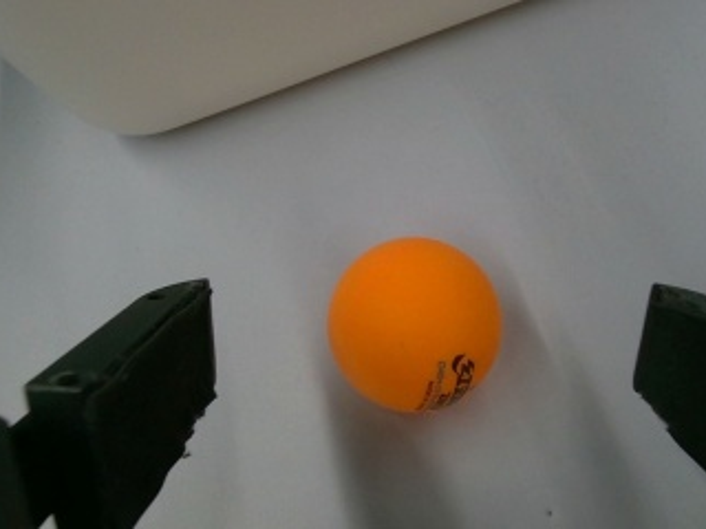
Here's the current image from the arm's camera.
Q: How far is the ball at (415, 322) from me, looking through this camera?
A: 9.8 cm.
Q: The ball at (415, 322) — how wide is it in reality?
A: 3.9 cm.
